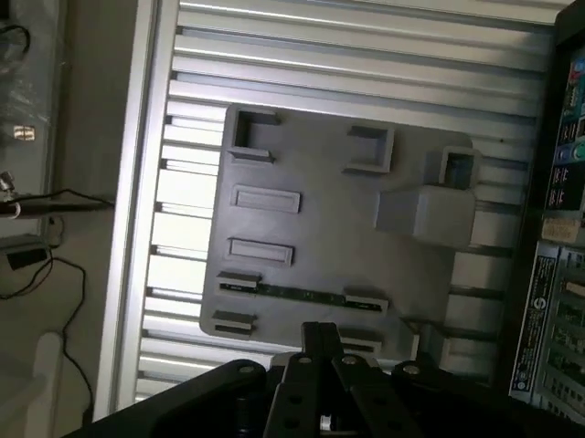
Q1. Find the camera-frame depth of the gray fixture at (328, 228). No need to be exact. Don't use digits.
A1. Thirty-two centimetres

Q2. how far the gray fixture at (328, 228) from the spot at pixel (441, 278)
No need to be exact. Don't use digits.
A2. Eleven centimetres

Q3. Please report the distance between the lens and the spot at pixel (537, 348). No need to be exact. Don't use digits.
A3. Thirty centimetres

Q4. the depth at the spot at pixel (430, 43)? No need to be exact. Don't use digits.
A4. Thirty-one centimetres

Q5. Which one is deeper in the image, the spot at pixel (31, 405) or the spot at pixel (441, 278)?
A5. The spot at pixel (31, 405)

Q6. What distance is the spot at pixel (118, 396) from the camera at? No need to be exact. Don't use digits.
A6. Thirty-four centimetres

